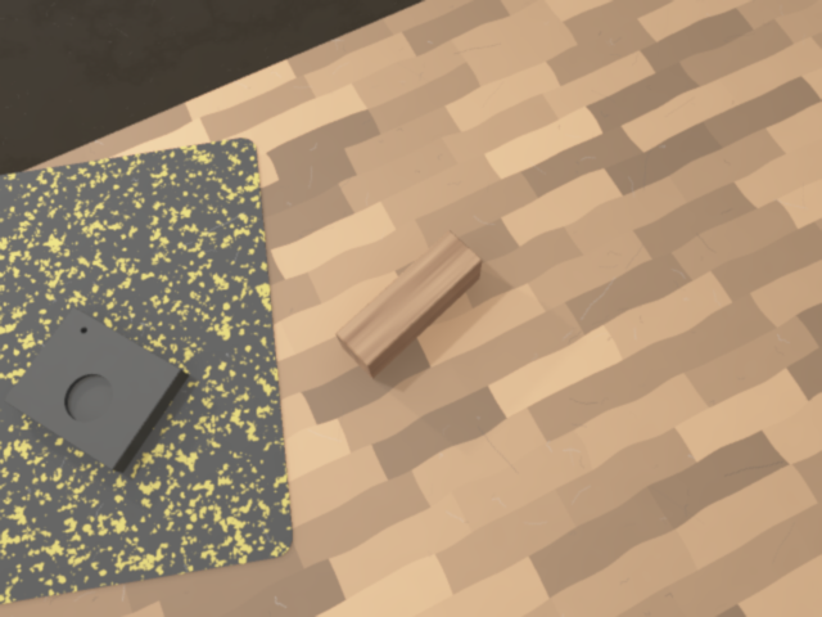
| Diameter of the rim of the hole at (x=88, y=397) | 28 mm |
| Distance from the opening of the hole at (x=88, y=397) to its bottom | 4 mm |
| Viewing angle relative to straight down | 20° |
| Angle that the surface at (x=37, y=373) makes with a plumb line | 90° |
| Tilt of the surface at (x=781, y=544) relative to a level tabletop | 0° |
